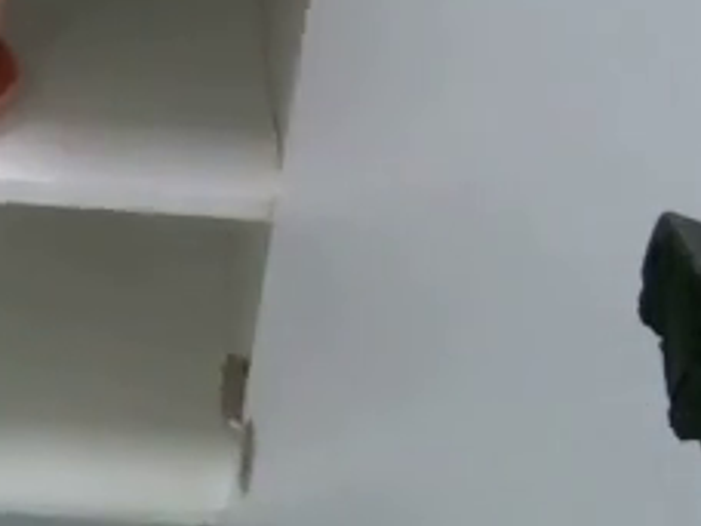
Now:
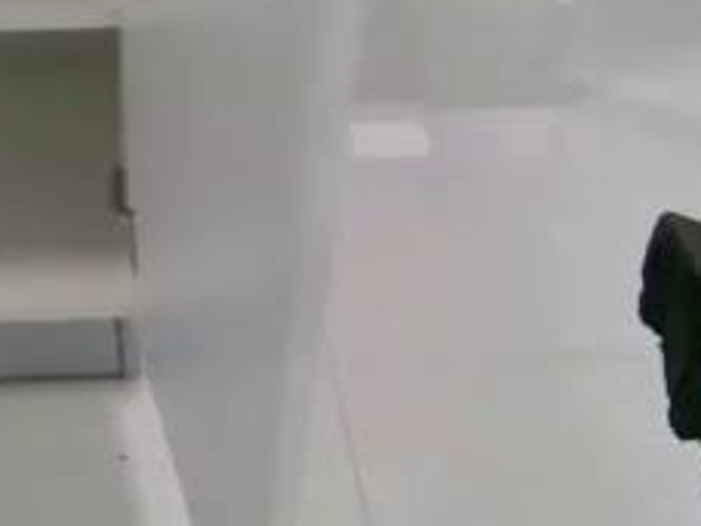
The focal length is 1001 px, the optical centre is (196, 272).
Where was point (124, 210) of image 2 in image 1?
[238, 419]
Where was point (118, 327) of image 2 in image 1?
out of view
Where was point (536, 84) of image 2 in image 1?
hidden
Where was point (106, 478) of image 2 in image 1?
out of view
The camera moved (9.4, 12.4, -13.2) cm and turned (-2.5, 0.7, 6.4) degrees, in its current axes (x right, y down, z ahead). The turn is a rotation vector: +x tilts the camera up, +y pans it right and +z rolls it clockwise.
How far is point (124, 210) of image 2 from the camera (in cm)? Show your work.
In image 1: (238, 419)
Lens distortion: small
Without the rotation = (238, 419) rotated by (2.5, -0.7, -6.4) degrees = (239, 370)
Parallax in y = 370 - 210 = 160 px
Pixels from centre = 370 - 272 = 98 px
Depth = (focal length · move down - pixels from centre · move ahead) / parallax = (1001 · 12.4 - 98 · (-13.2)) / 160 = (12412.4 - (-1293.6)) / 160 = 13706 / 160 = 85.7 cm
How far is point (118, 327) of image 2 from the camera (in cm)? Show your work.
In image 1: out of view, so can't triangulate
Estimated depth ≈ 97.8 cm
